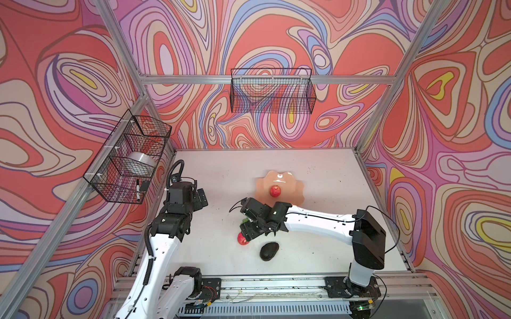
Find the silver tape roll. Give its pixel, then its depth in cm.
(140, 159), 75.1 cm
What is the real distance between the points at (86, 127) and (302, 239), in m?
0.92
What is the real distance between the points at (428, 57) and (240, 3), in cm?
76.6
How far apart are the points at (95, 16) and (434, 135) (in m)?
1.32
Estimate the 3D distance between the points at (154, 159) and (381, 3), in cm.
105.0
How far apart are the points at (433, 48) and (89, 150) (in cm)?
131.3
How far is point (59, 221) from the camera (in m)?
0.53
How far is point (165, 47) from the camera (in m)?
0.83
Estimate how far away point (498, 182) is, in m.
0.54
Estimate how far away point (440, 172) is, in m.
0.71
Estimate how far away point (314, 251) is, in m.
0.84
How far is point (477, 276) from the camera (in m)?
0.59
